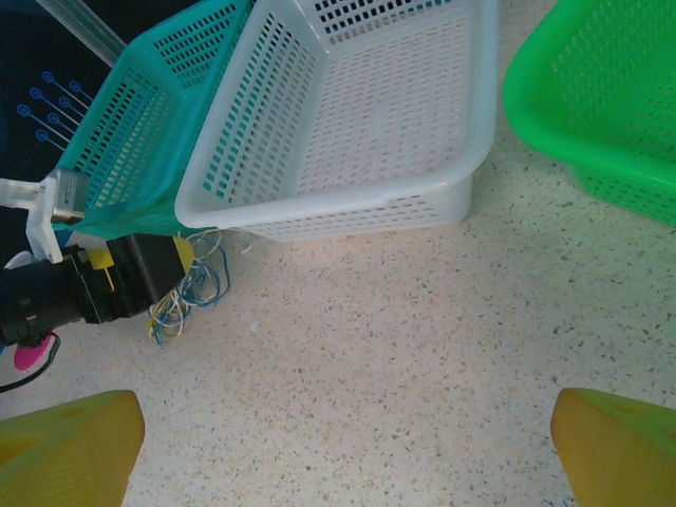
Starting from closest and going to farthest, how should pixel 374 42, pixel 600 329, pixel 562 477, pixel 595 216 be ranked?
pixel 562 477 < pixel 600 329 < pixel 595 216 < pixel 374 42

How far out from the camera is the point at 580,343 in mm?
256

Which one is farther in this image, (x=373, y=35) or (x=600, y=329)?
(x=373, y=35)

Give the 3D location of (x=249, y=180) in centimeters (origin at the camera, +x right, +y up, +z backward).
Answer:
(-8.9, 7.7, -41.0)

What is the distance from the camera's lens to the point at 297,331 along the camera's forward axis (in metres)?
0.364

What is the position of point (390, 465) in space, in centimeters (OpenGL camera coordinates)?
(3.4, -13.9, -27.6)

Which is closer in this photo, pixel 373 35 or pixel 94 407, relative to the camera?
pixel 94 407

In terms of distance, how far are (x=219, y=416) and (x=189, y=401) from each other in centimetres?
4.3

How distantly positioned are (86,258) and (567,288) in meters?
0.356

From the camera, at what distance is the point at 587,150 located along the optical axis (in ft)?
0.675

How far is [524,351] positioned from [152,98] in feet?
2.113

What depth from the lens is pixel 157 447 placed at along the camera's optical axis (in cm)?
37.8

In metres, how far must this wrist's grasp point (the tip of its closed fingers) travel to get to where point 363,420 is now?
0.223

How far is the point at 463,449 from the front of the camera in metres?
0.260

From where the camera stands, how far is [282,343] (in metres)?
0.365

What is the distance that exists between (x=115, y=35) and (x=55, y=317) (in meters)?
0.656

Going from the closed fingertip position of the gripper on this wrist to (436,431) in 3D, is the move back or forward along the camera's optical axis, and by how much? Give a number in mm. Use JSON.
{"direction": "forward", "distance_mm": 179}

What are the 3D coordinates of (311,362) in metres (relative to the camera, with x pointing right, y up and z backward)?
(-0.024, -0.087, -0.342)

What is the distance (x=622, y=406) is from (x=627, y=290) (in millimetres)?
217

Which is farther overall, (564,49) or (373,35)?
(373,35)

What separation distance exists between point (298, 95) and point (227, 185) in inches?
6.24

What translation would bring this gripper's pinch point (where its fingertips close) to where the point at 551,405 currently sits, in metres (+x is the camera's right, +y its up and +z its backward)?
(0.127, -0.054, -0.155)

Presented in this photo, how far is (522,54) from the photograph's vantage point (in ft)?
0.836

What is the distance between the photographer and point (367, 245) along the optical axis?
0.370m

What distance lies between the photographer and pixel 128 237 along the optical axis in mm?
323

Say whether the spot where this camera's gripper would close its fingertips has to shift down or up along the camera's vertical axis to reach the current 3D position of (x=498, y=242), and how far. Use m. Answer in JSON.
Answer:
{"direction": "up", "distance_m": 0.046}

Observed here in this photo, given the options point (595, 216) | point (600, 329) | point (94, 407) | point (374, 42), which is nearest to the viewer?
point (94, 407)
